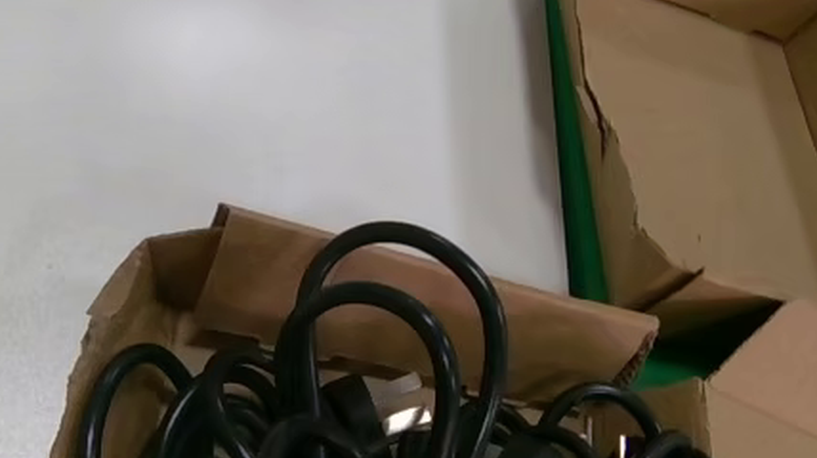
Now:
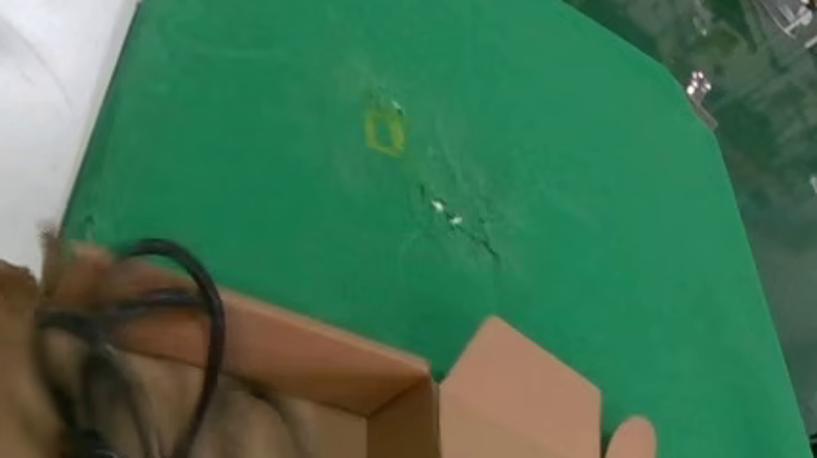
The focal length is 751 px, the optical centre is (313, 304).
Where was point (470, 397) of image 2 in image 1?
out of view
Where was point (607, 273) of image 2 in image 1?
out of view
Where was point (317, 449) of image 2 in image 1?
[756, 62]
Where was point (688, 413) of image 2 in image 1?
out of view
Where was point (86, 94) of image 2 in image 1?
out of view
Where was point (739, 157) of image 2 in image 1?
out of view
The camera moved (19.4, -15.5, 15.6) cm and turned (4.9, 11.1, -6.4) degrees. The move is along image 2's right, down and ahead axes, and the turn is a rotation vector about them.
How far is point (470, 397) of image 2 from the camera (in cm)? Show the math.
Match in image 1: out of view, so can't triangulate
Depth ≈ 36.9 cm
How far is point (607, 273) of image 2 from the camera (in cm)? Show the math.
Match in image 1: out of view, so can't triangulate
Depth ≈ 57.4 cm
